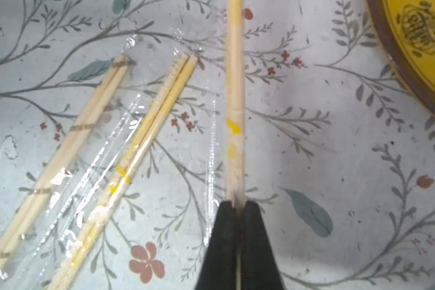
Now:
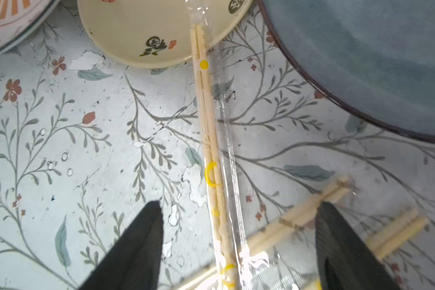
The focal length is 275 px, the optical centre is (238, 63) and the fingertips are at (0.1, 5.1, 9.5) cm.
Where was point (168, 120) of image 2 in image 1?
out of view
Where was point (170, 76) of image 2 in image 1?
out of view
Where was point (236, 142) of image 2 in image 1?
[16, 78]
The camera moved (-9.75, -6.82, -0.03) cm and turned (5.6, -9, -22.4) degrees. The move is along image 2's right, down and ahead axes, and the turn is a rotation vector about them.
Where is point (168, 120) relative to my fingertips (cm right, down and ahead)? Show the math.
Match in image 1: out of view, so can't triangulate
Estimated depth ~ 19.2 cm
Right of the camera ~ -4.9 cm
Down from the camera ~ 3.7 cm
From the fingertips = (right, down, depth) - fingertips = (-4.9, 3.7, 19.2) - (0.1, 5.1, 9.5) = (-5.0, -1.4, 9.7) cm
Would the fingertips close on that exact spot? no
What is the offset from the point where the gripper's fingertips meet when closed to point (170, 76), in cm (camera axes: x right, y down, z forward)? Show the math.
Match in image 1: out of view, so can't triangulate
Estimated depth ~ 20.1 cm
Right of the camera = (x - centre x) * depth / focal length = (170 - 238) * 20.1 / 275 = -5.0 cm
Down from the camera = (y - centre y) * depth / focal length = (76 - 63) * 20.1 / 275 = 1.0 cm
From the fingertips = (right, down, depth) - fingertips = (-5.0, 1.0, 20.1) - (0.1, 5.1, 9.5) = (-5.1, -4.1, 10.6) cm
Would the fingertips close on that exact spot? no
